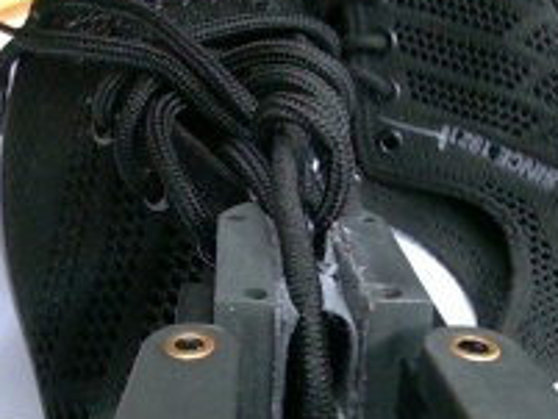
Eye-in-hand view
I'm trying to figure out if the point at (456, 170) or the point at (115, 117) is closer to the camera. Which? Tell me briefly. Answer: The point at (115, 117) sits closer.
Is the point at (334, 367) nearer the camera than the point at (456, 403) is? Answer yes or no. Answer: no
Order the point at (431, 151) and the point at (40, 195) by distance to the camera: which is closest? Tell me briefly. Answer: The point at (40, 195) is closer.
How much distance separates the camera from the point at (262, 303)? Tell me briefly. Answer: Depth: 79 mm.
How far off is the point at (262, 303) from the point at (334, 367)? Tell me briefly. Answer: Just about 16 mm.
